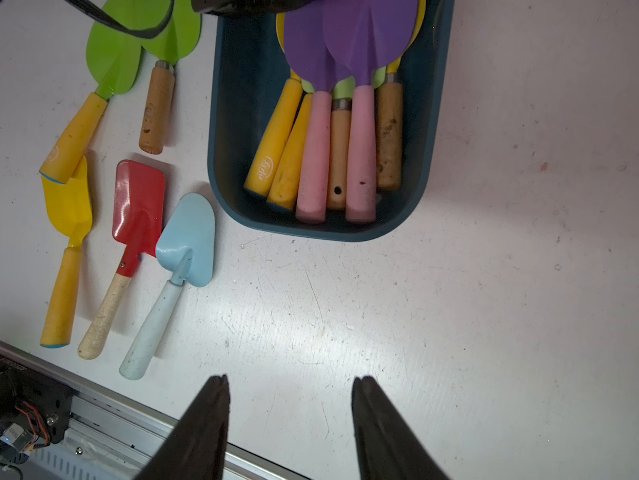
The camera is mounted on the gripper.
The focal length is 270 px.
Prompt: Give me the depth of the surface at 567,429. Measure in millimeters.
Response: 246 millimeters

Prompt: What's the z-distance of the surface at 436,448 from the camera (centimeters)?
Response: 26.1 centimeters

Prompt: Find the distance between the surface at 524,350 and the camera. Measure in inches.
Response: 9.7 inches

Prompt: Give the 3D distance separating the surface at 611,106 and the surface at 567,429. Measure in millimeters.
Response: 246 millimeters

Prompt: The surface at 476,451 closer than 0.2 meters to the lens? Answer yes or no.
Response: No

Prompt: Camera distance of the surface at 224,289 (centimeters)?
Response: 28.3 centimeters

